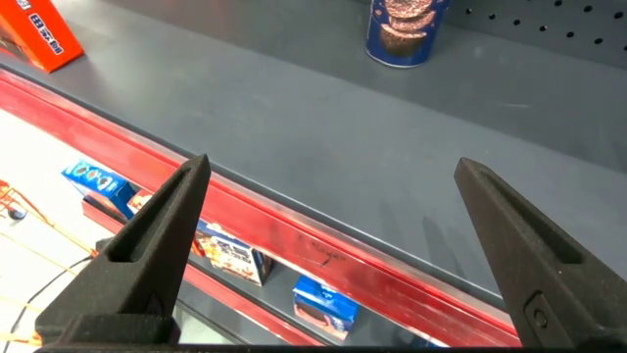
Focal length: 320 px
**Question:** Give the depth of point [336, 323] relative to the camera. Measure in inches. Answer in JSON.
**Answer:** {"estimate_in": 18.5}

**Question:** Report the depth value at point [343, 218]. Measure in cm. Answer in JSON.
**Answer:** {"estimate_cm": 22.7}

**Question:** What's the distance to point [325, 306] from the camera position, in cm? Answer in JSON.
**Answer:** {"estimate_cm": 44.7}

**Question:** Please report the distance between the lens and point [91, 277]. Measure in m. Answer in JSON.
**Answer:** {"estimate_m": 0.071}

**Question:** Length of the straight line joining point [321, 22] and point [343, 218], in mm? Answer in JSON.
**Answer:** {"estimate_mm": 258}

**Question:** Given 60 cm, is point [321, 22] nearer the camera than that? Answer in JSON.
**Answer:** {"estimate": true}

